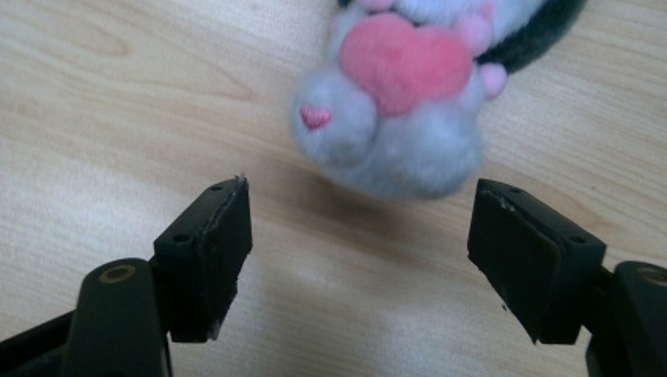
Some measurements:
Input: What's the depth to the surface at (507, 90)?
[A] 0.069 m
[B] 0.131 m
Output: [B] 0.131 m
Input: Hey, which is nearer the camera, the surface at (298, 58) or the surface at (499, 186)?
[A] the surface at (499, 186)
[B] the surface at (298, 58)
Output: [A] the surface at (499, 186)
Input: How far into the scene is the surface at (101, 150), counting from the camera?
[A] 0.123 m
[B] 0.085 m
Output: [A] 0.123 m
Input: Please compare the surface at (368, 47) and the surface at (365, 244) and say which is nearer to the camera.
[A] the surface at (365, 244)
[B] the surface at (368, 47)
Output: [B] the surface at (368, 47)
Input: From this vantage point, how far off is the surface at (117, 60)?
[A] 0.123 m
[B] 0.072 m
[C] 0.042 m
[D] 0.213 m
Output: [A] 0.123 m
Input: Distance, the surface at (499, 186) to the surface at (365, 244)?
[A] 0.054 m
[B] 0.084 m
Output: [A] 0.054 m
